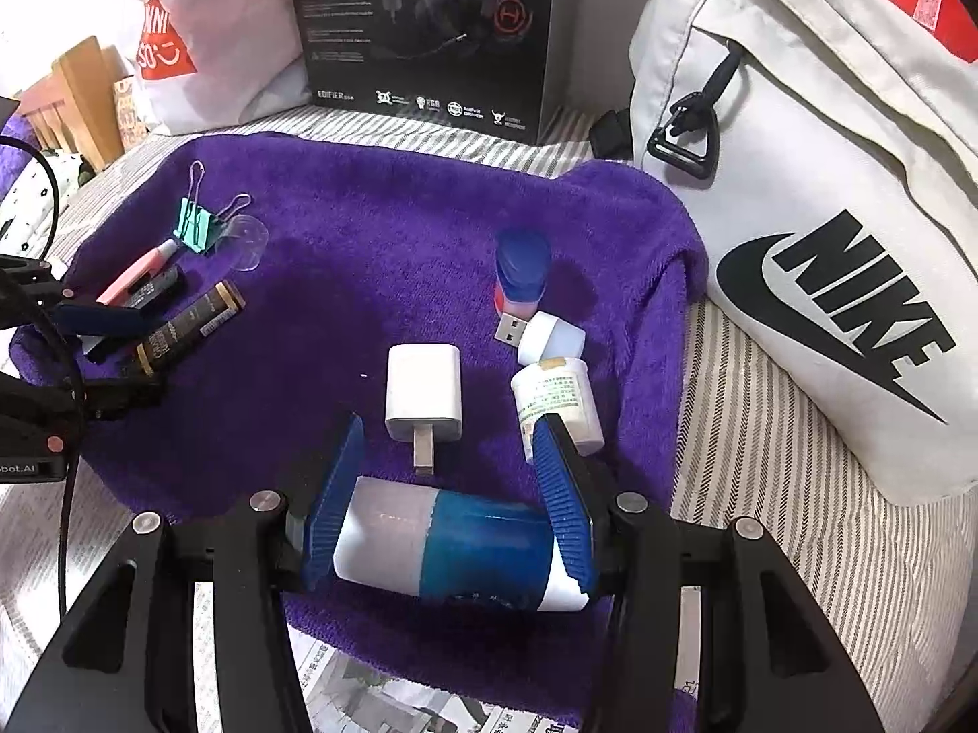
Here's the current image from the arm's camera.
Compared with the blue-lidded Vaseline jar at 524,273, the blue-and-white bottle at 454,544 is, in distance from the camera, closer.
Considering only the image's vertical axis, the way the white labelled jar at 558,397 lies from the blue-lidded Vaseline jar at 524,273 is down.
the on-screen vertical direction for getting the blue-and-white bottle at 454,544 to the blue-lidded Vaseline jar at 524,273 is up
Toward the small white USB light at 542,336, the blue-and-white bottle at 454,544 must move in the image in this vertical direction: up.
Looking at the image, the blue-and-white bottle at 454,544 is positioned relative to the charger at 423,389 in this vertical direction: down.
